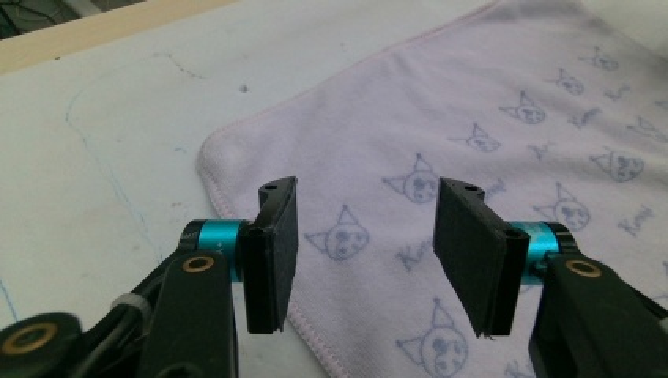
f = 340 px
From the camera's point of view, which is nearer: the point at [361, 323] or the point at [123, 33]?
Answer:
point at [361, 323]
Report the depth value at the cloth seen at [473, 101]. [millimetres] No need to be exact. Digits only.
Answer:
227
Tell me if the point at [452, 144] is farther away than the point at [134, 19]. (yes/no)
Answer:
No
I'm wondering how far the cloth seen at [473, 101] is from the point at [435, 306]. [millimetres] No need to be exact. Digits only.
Answer:
143
When you look at this picture and think about how far things are from the camera, which would you say is nearer, the point at [435, 306] or the point at [303, 175]?
Answer:
point at [435, 306]
Along the viewing direction, how far away is the point at [60, 307]? [millimetres] No need to be exact. Digits only.
Answer:
136
How distant is the point at [123, 33] from the point at [134, 19]? [millimetres] No need to be exact. Digits only.
Answer:
27
